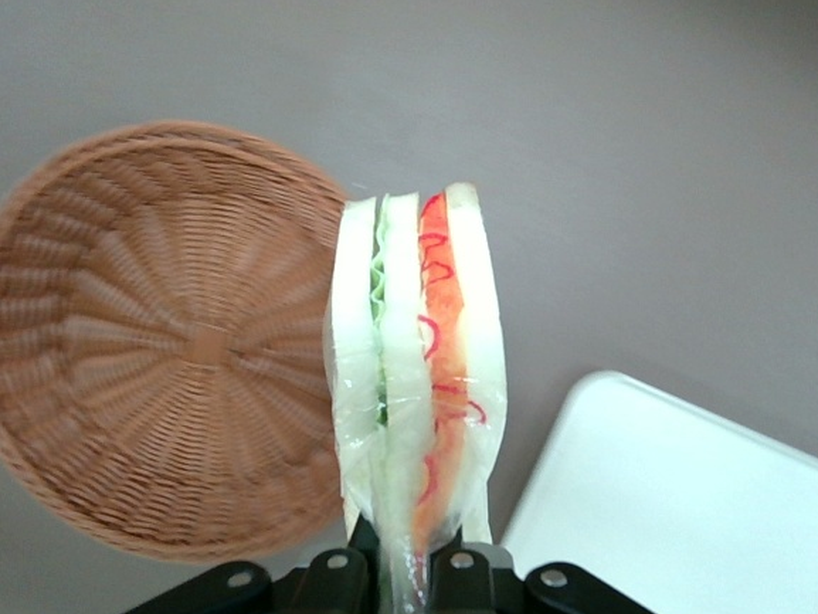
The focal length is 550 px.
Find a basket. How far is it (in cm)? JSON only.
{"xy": [156, 336], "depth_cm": 39.9}
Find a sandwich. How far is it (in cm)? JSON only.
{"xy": [418, 379], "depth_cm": 13.7}
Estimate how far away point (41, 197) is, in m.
0.35
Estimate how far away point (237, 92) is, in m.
0.39
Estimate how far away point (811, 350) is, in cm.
43.5
